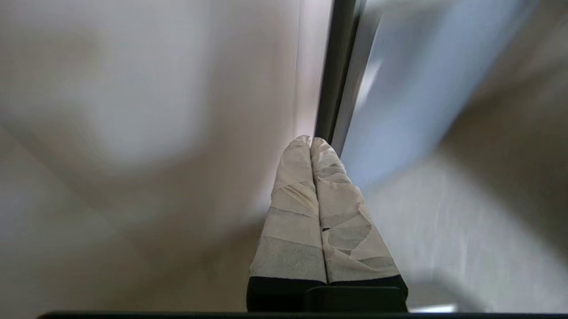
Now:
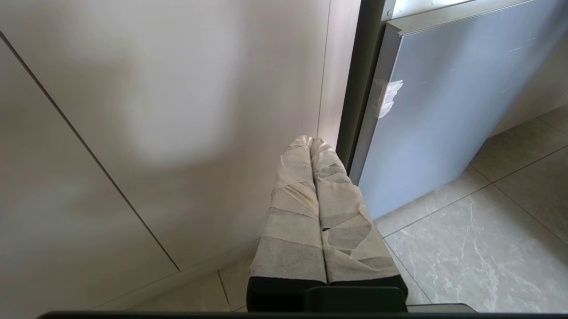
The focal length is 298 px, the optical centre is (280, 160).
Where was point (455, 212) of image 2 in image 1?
[428, 186]
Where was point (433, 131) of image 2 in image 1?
[408, 113]
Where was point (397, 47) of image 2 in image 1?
[373, 36]
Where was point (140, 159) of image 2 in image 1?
[109, 164]
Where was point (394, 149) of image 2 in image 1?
[370, 134]
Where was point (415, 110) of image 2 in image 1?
[391, 95]
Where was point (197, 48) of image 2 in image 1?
[161, 47]
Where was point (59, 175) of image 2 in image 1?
[19, 189]
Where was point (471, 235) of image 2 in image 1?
[442, 207]
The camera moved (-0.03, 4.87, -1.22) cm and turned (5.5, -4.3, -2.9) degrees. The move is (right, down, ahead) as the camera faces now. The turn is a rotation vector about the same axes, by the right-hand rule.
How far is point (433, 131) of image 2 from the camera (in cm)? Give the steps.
Same point in image 1: (408, 113)
Lens distortion: small
Without the rotation = (408, 113) rotated by (-5.5, 4.3, 2.9) degrees = (436, 148)
Parallax in y = 148 - 131 = 17 px
Pixels from centre = 148 - 160 = -12 px
Depth = (focal length · move down - pixels from centre · move ahead) / parallax = (298 · 4.87 - (-12) · (-1.22)) / 17 = (1451.26 - 14.64) / 17 = 1436.62 / 17 = 84.5 cm
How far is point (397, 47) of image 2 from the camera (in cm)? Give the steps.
Same point in image 1: (373, 36)
Lens distortion: small
Without the rotation = (373, 36) rotated by (-5.5, 4.3, 2.9) degrees = (400, 71)
Parallax in y = 71 - 47 = 24 px
Pixels from centre = 71 - 160 = -89 px
Depth = (focal length · move down - pixels from centre · move ahead) / parallax = (298 · 4.87 - (-89) · (-1.22)) / 24 = (1451.26 - 108.58) / 24 = 1342.68 / 24 = 55.9 cm
